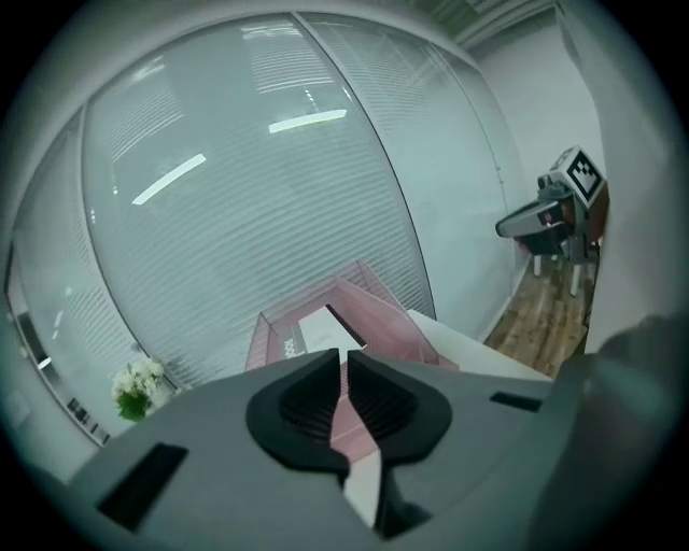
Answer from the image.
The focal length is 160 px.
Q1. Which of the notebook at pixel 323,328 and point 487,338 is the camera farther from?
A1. point 487,338

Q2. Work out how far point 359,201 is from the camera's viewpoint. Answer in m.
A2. 0.514 m

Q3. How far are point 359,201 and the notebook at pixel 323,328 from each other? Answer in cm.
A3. 41.5 cm

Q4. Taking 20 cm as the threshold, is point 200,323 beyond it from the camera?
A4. yep

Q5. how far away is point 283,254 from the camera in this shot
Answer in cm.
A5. 45.2 cm

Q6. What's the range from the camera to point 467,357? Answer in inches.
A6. 14.0 in

